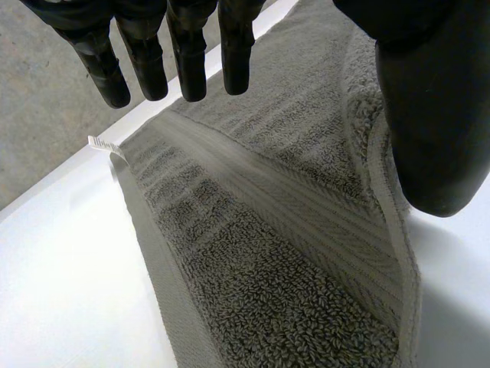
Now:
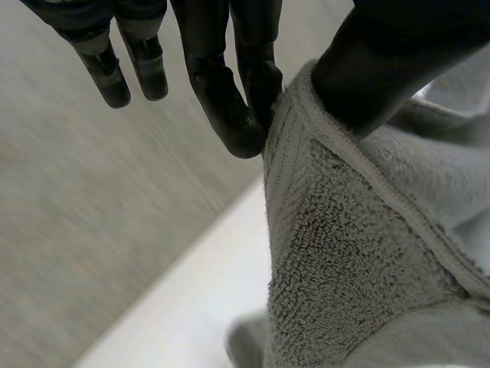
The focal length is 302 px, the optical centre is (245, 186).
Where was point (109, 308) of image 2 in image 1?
[59, 139]
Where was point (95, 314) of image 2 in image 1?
[43, 143]
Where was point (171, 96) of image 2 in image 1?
out of view
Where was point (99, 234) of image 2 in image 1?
[39, 48]
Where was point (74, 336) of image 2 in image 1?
[21, 161]
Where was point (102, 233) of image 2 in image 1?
[43, 48]
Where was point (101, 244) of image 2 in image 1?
[43, 63]
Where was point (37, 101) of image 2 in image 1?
out of view
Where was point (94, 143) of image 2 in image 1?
out of view
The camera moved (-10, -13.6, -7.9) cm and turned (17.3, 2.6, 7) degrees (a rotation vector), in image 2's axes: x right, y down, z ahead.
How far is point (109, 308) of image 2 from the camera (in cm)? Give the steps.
Match in image 1: (59, 139)
Lens distortion: small
Without the rotation = (59, 139) rotated by (-17.3, -2.6, -7) degrees = (39, 256)
Parallax in x = 39 − 109 = -70 px
Pixels from centre = 39 − 245 = -206 px
Depth = (focal length × move right − pixels from centre × move ahead) / parallax = (302 × (-10) − (-206) × (-7.9)) / (-70) = (-3020 − 1627.4) / (-70) = -4647.4 / (-70) = 66.4 cm
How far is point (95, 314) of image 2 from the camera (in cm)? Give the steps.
Match in image 1: (43, 143)
Lens distortion: small
Without the rotation = (43, 143) rotated by (-17.3, -2.6, -7) degrees = (21, 262)
Parallax in x = 21 − 95 = -74 px
Pixels from centre = 21 − 245 = -224 px
Depth = (focal length × move right − pixels from centre × move ahead) / parallax = (302 × (-10) − (-224) × (-7.9)) / (-74) = (-3020 − 1769.6) / (-74) = -4789.6 / (-74) = 64.7 cm
